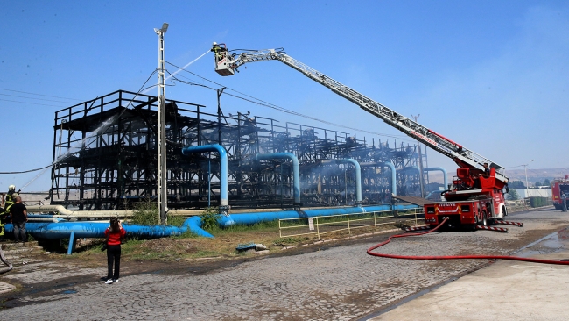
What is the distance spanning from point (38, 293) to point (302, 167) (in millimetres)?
24754

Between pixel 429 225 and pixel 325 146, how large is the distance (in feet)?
52.8

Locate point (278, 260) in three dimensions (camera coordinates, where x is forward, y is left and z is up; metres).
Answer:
(11.38, 0.17, -2.93)

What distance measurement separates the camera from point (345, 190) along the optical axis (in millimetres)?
34094

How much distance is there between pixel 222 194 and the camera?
19.6m

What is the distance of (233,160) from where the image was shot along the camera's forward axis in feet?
86.1

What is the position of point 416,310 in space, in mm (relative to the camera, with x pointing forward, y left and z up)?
(5797, -1965, -2239)

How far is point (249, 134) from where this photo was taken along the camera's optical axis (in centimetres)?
2797

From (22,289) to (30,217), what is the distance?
9039 mm

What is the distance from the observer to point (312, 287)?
7.71 m

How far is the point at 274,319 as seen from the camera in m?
5.71

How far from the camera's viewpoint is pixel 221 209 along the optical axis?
19.2 m

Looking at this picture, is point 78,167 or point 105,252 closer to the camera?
point 105,252

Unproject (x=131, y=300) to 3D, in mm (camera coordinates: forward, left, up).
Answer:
(7125, 2800, -2560)

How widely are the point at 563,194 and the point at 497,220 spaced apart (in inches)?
956

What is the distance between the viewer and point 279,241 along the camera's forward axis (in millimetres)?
15188

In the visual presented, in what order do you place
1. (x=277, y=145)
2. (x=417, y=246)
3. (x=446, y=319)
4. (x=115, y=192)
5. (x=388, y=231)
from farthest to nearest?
1. (x=277, y=145)
2. (x=115, y=192)
3. (x=388, y=231)
4. (x=417, y=246)
5. (x=446, y=319)

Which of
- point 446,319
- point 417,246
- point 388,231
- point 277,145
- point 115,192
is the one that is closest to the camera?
point 446,319

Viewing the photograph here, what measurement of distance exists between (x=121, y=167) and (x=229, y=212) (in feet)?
20.0

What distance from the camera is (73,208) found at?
23812mm

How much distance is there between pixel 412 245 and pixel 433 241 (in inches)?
54.3

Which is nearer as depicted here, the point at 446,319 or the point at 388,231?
the point at 446,319
